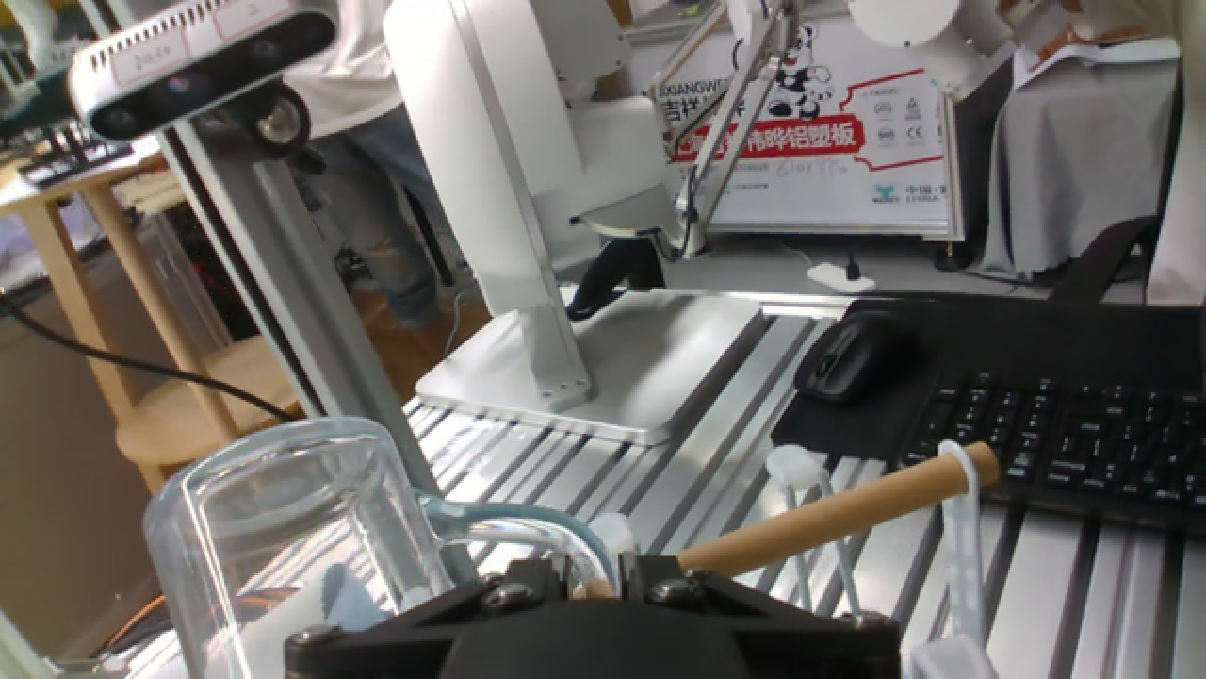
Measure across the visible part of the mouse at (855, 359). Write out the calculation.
Real size ≈ 5.7 cm
Edge pixels: (827, 331), (881, 386)
Apparent size = √((881 - 827)² + (386 - 331)²) = 77 px
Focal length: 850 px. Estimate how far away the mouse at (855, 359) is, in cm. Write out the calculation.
Distance = focal length × real size / apparent size = 850 × 5.7 / 77 = 62.9 cm
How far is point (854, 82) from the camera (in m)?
2.250
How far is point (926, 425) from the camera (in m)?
0.563
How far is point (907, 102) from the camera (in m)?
2.194
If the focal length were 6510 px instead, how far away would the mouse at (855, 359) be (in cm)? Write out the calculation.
Distance = focal length × real size / apparent size = 6510 × 5.7 / 77 = 481.9 cm
